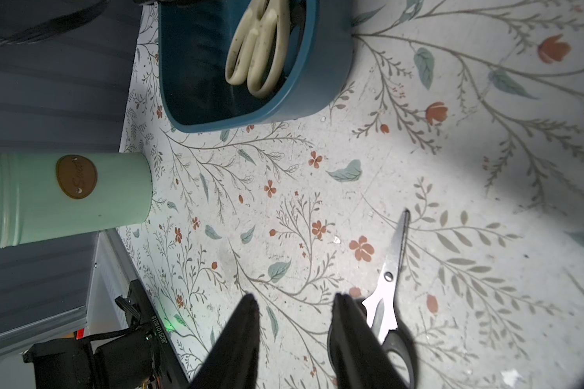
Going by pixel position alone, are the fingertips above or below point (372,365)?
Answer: Above.
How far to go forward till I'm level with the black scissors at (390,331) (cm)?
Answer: 4.0
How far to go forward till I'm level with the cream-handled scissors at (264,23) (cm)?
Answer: 17.1
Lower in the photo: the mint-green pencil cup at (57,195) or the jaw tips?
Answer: The jaw tips.
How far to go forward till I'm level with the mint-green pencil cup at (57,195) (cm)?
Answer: 19.0
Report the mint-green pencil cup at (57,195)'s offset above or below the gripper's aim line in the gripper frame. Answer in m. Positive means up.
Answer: -0.086
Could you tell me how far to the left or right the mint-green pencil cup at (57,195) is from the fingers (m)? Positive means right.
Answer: -0.281
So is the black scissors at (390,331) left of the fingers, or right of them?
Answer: right
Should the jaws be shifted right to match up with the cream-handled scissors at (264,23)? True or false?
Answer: False.
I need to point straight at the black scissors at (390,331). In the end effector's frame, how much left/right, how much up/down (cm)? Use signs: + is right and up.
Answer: [5.6, -7.6]
